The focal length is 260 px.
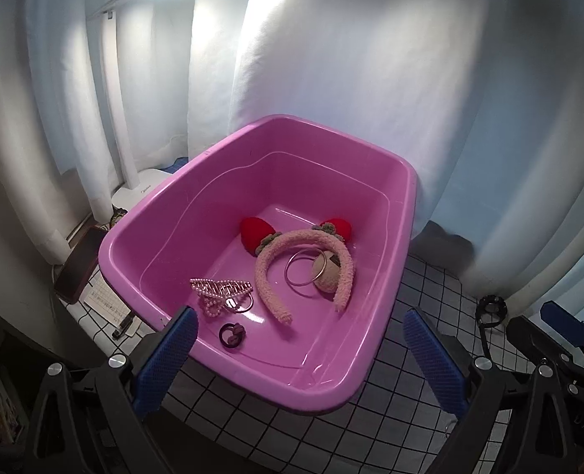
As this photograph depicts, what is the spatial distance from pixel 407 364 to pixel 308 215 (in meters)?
0.322

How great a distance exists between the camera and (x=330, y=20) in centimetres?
27.3

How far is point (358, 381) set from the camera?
0.151 metres

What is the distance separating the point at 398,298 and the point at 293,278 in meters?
0.189

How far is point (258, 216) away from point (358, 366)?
0.367 m

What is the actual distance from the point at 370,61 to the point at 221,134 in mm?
333

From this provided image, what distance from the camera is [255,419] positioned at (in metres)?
0.270

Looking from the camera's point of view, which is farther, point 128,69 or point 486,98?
point 128,69

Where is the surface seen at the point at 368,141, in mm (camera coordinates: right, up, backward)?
(121, 152, -378)

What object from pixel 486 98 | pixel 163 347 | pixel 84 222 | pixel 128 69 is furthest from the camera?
pixel 84 222

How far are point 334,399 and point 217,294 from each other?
0.228 meters

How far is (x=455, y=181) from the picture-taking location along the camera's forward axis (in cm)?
35.3

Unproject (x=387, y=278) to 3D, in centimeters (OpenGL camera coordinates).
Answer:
(8.2, -3.6, -20.8)

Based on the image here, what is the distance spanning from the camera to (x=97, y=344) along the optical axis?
11.33 inches

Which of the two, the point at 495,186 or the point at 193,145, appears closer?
the point at 495,186

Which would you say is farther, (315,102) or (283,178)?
(283,178)

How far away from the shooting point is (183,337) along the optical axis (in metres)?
0.095

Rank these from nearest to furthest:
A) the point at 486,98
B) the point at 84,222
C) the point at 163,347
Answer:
the point at 163,347
the point at 486,98
the point at 84,222

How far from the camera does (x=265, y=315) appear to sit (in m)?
0.365

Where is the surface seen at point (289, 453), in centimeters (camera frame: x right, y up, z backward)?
(-0.5, -27.7, -24.2)

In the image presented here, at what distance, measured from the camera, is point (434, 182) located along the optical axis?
0.322m

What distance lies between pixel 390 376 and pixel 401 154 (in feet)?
1.099

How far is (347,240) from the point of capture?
433mm
